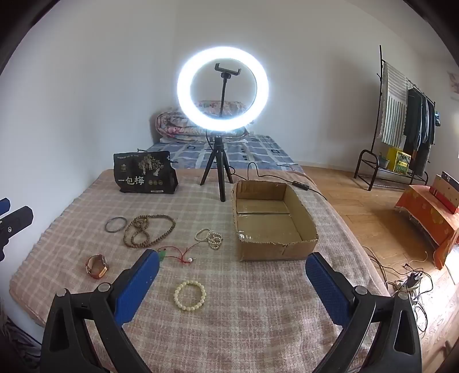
When the cardboard box at (274, 227) and the plaid blanket at (262, 318) are compared by camera distance, the farther is the cardboard box.
The true width of the cardboard box at (274, 227) is 0.194m.
As the crow flies, the tripod at (219, 154) to the cardboard box at (274, 227) is 0.281m.
